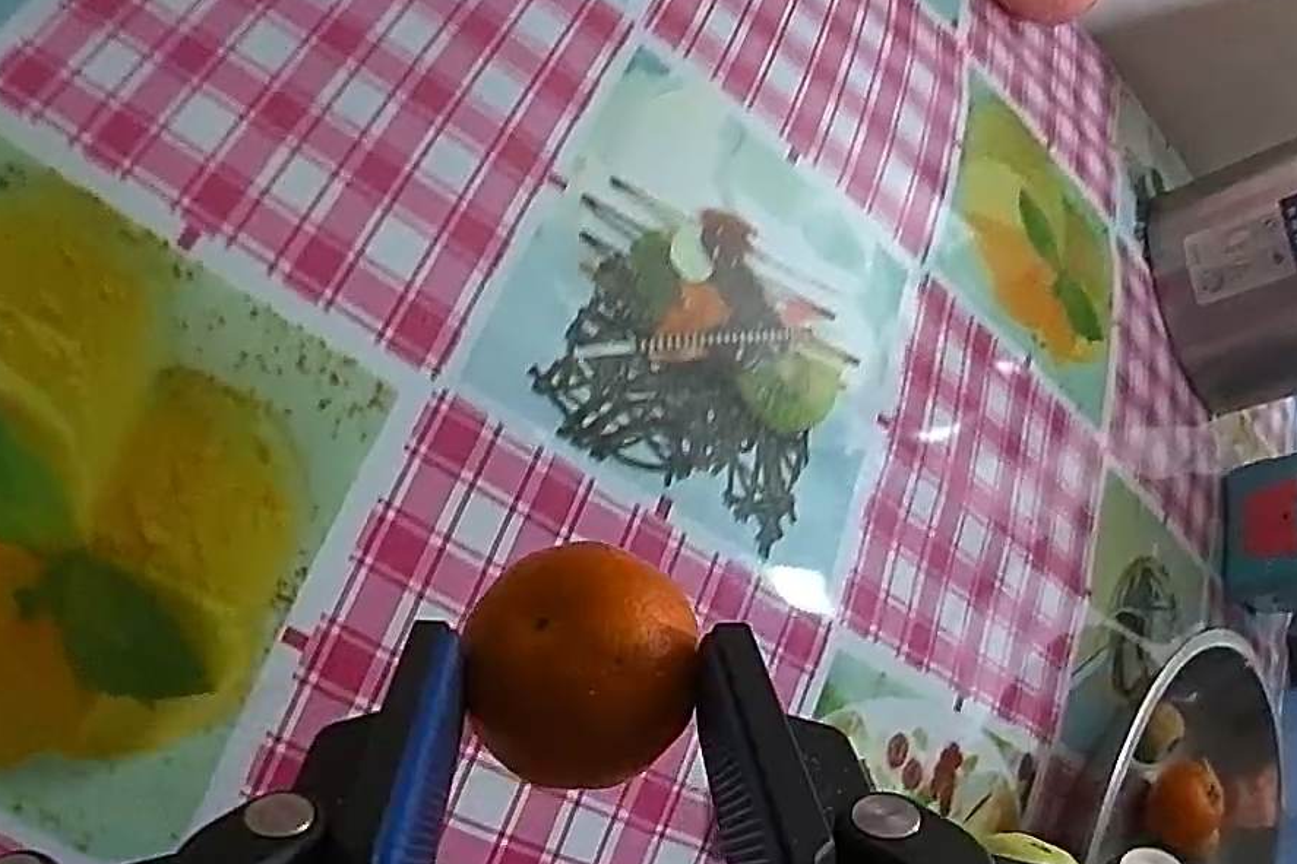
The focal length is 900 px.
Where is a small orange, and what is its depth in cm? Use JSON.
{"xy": [582, 643], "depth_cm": 11.3}
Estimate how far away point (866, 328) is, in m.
0.25
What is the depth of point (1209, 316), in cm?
34.9
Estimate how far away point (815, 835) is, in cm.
7.6
